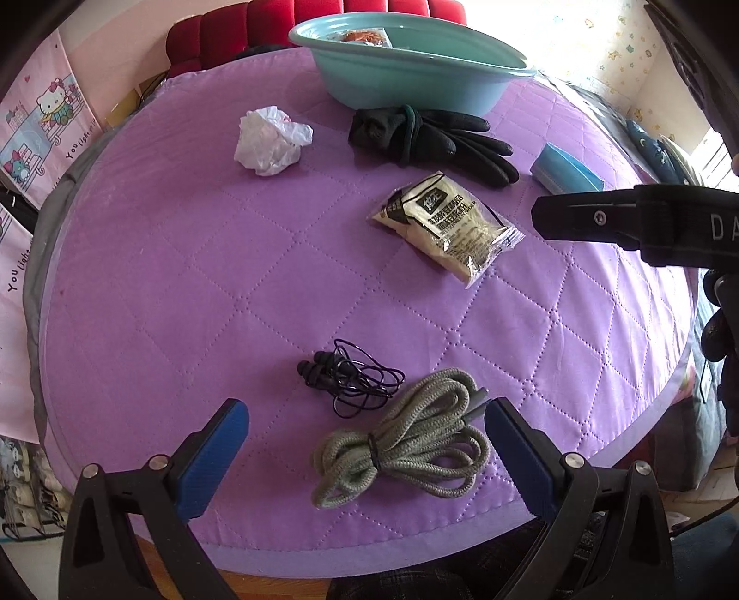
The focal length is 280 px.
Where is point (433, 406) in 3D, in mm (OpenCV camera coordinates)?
(33, 42, 131)

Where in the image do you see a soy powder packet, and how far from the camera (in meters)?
(446,229), 0.178 meters

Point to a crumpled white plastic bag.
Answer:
(270,141)

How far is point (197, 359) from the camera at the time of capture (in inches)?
6.05

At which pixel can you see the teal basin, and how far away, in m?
(407,83), 0.174 m

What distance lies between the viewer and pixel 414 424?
127mm

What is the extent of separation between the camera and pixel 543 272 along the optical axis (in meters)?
0.184

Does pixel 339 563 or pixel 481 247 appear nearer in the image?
pixel 339 563

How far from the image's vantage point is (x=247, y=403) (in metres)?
0.148

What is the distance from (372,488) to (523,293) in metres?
0.160

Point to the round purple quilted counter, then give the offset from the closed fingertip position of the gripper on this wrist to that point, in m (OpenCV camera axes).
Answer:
(194, 277), offset (-0.118, -0.064, 0.041)

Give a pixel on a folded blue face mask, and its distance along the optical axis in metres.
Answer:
(566,169), 0.181 metres

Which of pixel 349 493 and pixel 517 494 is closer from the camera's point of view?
pixel 349 493

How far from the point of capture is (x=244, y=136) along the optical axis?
17.9 cm

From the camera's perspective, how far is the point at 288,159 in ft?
0.634

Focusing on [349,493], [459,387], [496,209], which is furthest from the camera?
[496,209]

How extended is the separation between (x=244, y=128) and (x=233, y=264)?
12.1 cm

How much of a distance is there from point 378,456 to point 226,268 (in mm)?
151

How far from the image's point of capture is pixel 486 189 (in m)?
0.210

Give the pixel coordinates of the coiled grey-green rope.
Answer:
(402,455)

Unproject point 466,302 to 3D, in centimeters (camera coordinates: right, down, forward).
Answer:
(6.6, -1.1, 17.5)

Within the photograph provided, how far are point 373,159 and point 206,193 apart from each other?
14.6 cm

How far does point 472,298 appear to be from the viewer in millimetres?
176
